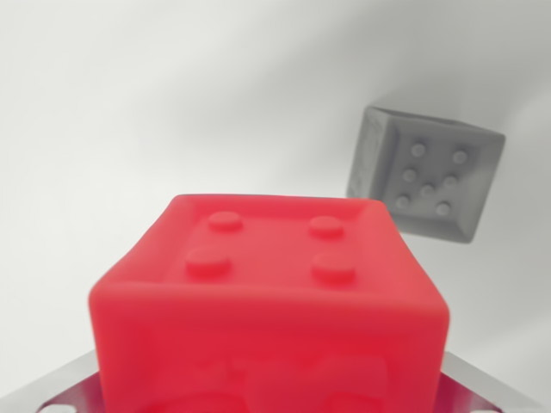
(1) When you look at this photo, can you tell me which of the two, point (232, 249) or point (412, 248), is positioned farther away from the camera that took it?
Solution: Point (412, 248) is the farther one.
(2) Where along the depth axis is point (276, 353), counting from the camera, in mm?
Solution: 69 millimetres from the camera.
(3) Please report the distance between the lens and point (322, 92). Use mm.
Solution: 241 millimetres, roughly.
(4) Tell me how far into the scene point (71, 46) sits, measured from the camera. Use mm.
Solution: 234 millimetres, roughly.
